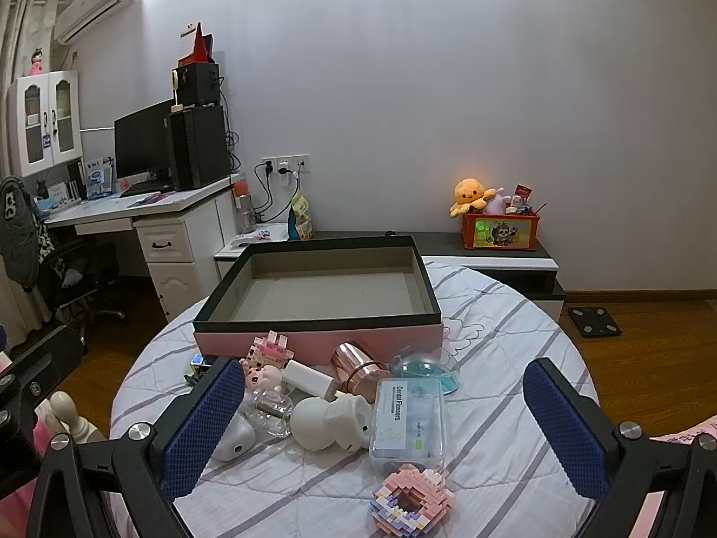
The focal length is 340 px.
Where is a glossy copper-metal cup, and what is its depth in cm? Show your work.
Location: (359, 372)
Opposite edges: (344, 388), (370, 355)
Size in the image = √((370 - 344)² + (388 - 355)²) = 42 px
Real size ≈ 4.0 cm
Distance from the camera = focal length × real size / size in the image = 340 × 4.0 / 42 = 32.4 cm
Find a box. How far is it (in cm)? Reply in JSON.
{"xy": [483, 231], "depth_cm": 136.9}
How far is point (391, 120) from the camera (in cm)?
141.2
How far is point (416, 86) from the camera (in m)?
1.331
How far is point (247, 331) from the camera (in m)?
0.333
